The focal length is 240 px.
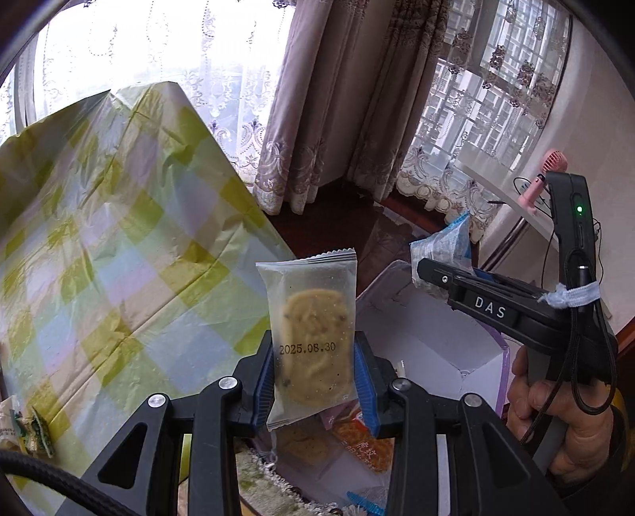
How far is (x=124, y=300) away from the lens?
0.183 meters

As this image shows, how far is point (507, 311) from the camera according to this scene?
3.98 inches

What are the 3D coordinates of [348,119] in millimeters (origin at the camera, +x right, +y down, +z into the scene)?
(192, -849, 1138)

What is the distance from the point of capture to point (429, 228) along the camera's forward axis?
1.611 m

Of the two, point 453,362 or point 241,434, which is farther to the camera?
point 453,362

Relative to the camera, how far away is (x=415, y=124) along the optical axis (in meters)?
1.103

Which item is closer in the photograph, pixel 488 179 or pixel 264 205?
pixel 488 179

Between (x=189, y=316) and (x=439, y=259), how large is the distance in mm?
221

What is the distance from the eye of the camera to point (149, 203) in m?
0.236

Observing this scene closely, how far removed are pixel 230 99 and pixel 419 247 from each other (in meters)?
0.964

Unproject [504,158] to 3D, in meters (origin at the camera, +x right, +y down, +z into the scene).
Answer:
(1.231, -0.748, 1.082)

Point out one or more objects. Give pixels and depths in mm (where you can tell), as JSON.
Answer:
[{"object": "yellow checked plastic cloth", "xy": [118, 258], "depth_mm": 207}, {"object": "clear cookie packet", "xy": [312, 341]}]

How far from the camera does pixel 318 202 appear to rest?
1.509m

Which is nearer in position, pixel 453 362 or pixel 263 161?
pixel 453 362

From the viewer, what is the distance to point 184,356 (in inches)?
6.76

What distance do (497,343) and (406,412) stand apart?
0.353 meters

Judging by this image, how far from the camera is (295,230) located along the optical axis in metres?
1.272

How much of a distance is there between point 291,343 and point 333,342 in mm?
19
